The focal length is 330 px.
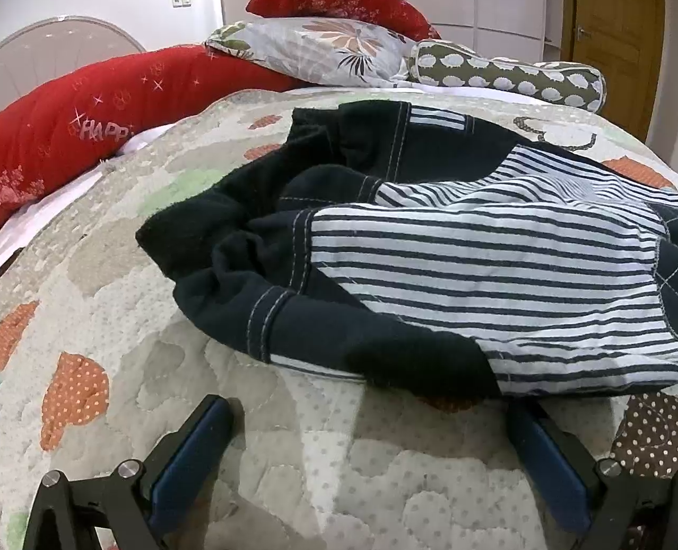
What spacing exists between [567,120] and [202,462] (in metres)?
0.601

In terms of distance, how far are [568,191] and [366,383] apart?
0.538 ft

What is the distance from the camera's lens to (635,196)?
0.569ft

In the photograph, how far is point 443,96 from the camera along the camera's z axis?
0.477 meters

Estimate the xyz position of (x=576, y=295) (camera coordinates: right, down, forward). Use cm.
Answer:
(10.1, 0.7, 11.3)

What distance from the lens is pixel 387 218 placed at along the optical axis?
0.126 meters

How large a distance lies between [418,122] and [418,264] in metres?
0.131

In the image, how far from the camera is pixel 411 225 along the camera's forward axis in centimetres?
12.3

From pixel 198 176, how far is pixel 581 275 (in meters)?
0.318

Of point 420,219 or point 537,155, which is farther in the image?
point 537,155

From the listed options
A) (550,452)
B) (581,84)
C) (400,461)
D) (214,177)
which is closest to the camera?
(550,452)

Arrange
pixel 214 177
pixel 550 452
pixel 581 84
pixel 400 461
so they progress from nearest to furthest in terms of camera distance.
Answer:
pixel 550 452 < pixel 400 461 < pixel 214 177 < pixel 581 84

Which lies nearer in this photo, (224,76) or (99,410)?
(99,410)

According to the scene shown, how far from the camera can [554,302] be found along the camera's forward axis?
0.114 metres

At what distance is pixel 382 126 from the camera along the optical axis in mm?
202

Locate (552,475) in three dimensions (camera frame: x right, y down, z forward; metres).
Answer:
(0.056, 0.053, 0.061)

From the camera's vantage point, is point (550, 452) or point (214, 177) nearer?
point (550, 452)

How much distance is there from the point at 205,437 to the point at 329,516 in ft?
0.146

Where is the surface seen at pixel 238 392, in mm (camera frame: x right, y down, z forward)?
(-38, 43, 111)

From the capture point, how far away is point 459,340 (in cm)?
9.1

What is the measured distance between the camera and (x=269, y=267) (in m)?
0.135

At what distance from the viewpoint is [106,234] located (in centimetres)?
23.7

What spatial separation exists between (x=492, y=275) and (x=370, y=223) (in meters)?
0.053
